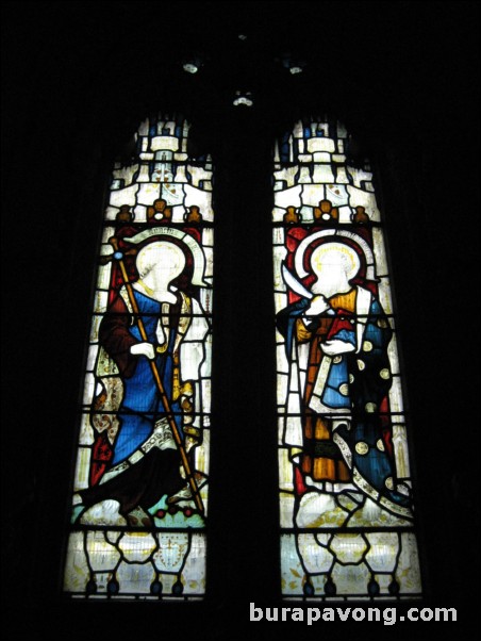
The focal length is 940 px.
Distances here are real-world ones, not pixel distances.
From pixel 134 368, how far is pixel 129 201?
1.13m

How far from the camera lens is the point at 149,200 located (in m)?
5.29

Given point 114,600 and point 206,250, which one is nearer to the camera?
point 114,600

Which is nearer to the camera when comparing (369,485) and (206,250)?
(369,485)

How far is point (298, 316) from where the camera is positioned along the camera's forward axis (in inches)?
188

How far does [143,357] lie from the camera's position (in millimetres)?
4656

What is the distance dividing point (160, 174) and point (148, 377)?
1406 millimetres

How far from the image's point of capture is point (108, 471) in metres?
4.30

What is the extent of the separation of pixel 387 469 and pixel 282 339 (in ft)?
2.75

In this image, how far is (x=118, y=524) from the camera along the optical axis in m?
4.16

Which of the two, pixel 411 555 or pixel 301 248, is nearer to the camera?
pixel 411 555

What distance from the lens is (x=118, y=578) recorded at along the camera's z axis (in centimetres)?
400

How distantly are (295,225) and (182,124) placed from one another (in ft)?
3.65

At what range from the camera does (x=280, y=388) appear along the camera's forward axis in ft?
14.8

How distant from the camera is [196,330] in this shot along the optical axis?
4.75m

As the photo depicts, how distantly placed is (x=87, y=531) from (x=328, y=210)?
7.32ft

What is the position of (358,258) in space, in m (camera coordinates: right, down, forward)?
(0.63, -0.34, 5.04)

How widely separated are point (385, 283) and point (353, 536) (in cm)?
143

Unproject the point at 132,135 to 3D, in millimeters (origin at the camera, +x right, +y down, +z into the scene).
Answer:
(-647, -1106, 5613)

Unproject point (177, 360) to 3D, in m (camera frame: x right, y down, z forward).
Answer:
(-0.31, 0.20, 4.64)

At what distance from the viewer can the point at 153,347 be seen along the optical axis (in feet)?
15.4
